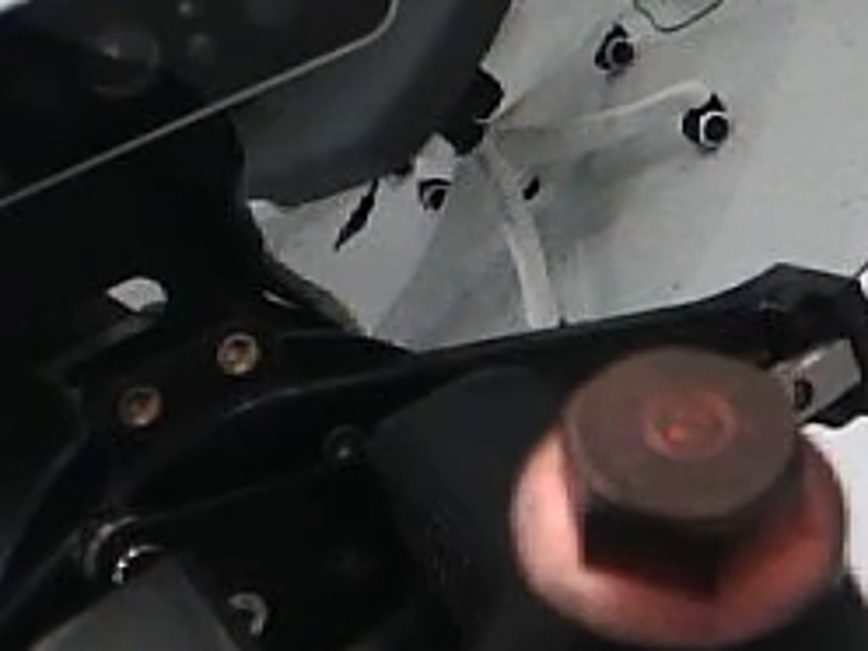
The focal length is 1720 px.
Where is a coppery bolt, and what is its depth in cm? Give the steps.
Location: (680, 439)
Opposite edges: (572, 469), (799, 469)
Span in the image = 799 - 572 = 227 px
Actual span ≈ 1.3 cm
Distance from the camera = focal length * actual span / span in the image = 1720 * 1.3 / 227 = 9.9 cm
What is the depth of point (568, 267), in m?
2.437
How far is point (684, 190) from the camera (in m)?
2.350
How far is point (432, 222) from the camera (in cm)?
279.9
